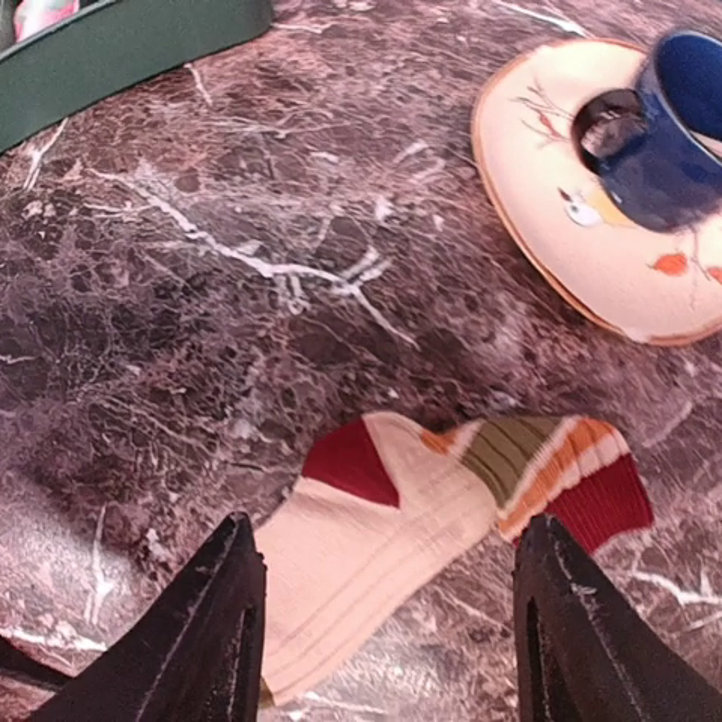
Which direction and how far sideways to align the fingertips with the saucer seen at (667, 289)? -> Right 155 millimetres
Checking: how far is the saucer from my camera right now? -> 258 millimetres
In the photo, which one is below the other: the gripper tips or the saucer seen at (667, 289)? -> The gripper tips
